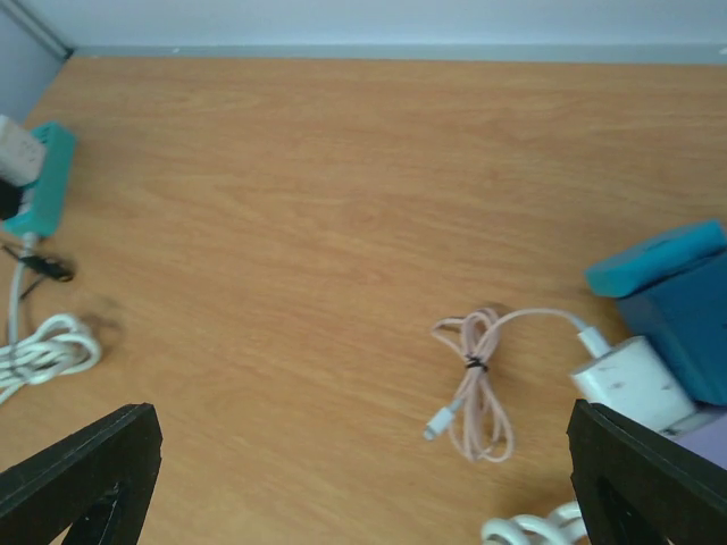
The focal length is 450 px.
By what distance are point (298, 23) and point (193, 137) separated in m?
0.172

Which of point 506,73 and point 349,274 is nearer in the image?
point 349,274

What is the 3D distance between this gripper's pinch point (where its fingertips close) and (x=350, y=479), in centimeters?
22.4

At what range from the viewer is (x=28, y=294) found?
1.587ft

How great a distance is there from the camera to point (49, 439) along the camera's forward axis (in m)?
0.390

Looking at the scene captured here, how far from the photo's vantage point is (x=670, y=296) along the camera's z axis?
0.700 ft

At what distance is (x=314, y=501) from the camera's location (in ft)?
0.967

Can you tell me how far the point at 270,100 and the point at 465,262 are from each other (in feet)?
0.958

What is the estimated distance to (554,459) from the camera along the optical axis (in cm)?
25.9

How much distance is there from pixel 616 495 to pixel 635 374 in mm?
176

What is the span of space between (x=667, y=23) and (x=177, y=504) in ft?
1.713

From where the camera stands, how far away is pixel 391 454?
291 millimetres

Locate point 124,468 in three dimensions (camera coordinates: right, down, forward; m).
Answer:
(-0.043, 0.037, 0.081)

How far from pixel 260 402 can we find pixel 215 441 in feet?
0.149

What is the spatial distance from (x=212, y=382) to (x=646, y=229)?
13.29 inches

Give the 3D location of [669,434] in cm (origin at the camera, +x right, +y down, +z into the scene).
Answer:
(14.8, 7.9, 21.1)

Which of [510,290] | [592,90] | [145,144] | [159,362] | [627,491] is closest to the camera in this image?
[627,491]

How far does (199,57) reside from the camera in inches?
22.30

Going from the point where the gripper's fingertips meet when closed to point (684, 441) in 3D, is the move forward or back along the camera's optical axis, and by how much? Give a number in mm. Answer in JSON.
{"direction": "forward", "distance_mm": 106}

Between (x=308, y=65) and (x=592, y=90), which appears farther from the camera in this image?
(x=308, y=65)

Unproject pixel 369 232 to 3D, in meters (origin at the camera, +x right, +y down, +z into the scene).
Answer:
(0.008, -0.030, 0.368)

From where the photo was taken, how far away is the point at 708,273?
211 mm

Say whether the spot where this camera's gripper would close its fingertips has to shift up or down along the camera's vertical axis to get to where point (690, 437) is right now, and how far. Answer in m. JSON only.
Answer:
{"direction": "down", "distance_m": 0.043}

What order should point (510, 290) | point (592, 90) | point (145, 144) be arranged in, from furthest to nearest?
point (145, 144)
point (592, 90)
point (510, 290)

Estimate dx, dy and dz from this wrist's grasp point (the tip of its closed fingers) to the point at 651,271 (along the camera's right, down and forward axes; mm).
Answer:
(150, -32, 133)

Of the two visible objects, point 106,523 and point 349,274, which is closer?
point 106,523

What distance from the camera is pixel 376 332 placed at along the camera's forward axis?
12.99 inches
